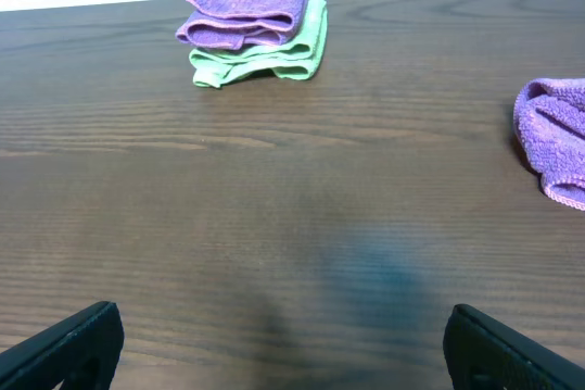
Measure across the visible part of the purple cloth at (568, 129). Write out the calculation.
Actual size: about 8.9 cm
Endpoints: (568, 79), (568, 204)
Size in pixels = 204 - 79 = 125 px
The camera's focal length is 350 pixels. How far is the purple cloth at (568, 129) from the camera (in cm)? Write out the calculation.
Distance from the camera = focal length * actual size / size in pixels = 350 * 8.9 / 125 = 24.9 cm
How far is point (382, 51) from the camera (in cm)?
39.7
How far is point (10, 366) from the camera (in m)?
0.06
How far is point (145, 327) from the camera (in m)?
0.22
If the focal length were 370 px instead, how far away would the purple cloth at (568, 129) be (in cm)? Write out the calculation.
Distance from the camera = focal length * actual size / size in pixels = 370 * 8.9 / 125 = 26.3 cm
